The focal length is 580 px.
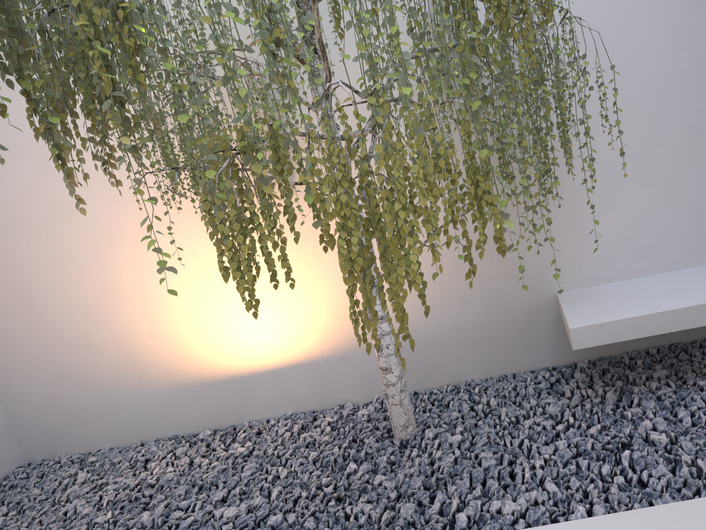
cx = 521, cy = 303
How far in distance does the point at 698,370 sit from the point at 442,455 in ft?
4.24

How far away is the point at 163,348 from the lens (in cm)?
322

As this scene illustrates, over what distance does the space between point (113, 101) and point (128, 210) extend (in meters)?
1.85

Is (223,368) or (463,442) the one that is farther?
(223,368)

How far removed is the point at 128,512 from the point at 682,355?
2.71m

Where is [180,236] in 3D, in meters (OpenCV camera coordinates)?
(-1.79, -0.36, 3.08)

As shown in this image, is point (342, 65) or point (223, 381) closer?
point (342, 65)

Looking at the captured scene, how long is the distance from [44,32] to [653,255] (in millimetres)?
2612

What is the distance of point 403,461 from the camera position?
2.50 m

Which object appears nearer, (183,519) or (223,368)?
(183,519)

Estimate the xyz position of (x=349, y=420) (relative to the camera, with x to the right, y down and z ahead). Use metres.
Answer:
(-0.87, 0.62, 3.08)

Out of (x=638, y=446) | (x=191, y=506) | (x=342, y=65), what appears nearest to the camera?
(x=638, y=446)

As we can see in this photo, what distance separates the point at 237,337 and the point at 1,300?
4.17ft

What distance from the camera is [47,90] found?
1476 millimetres

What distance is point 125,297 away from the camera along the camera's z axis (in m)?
3.15

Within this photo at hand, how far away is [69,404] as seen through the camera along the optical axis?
10.8 feet

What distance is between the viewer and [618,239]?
10.2 ft

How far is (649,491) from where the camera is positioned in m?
1.97

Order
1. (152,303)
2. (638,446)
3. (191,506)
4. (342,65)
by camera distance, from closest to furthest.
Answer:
(638,446) < (191,506) < (342,65) < (152,303)

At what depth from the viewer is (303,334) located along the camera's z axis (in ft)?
10.6

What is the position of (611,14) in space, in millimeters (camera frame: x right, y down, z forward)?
(439, -1422, 2845)

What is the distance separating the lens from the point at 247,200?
1657 mm

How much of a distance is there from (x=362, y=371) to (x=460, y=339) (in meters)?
0.58
